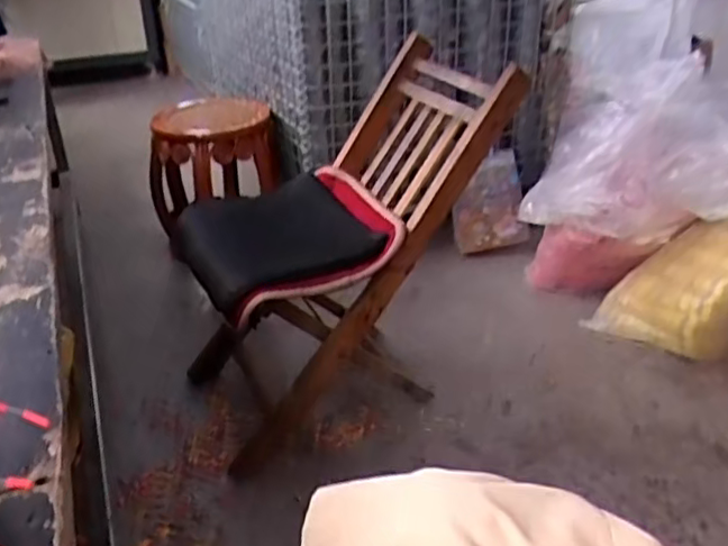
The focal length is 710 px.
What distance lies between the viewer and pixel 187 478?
1.219 metres

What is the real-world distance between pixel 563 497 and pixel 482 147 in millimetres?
727

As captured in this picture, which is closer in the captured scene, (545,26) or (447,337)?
(447,337)

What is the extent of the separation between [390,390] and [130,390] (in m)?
0.556

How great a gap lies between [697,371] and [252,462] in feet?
2.954

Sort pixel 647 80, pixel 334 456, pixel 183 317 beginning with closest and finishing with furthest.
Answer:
1. pixel 334 456
2. pixel 647 80
3. pixel 183 317

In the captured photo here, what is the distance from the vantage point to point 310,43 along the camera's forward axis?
148.8cm

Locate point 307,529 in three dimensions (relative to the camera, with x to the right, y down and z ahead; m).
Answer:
(-0.048, 0.216, 0.599)

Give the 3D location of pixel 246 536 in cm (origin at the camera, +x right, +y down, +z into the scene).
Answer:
(-18.3, 40.9, 110.2)

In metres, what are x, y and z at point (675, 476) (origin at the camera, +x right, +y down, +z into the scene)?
(0.509, 0.334, 1.198)

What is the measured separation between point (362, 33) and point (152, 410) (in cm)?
89.5

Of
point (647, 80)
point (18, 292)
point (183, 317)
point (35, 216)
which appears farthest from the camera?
point (183, 317)

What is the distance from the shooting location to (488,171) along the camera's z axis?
1.748 m

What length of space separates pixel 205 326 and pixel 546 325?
35.17 inches

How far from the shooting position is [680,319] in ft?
4.769

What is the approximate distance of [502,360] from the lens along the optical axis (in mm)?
1503

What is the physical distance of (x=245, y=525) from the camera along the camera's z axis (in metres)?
1.123

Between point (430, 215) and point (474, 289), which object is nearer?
point (430, 215)

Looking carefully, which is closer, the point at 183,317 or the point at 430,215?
the point at 430,215

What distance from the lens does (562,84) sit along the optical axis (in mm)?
1797

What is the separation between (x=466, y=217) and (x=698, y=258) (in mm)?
519

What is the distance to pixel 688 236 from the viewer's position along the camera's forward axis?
57.17 inches

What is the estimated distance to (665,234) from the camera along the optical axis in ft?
4.846
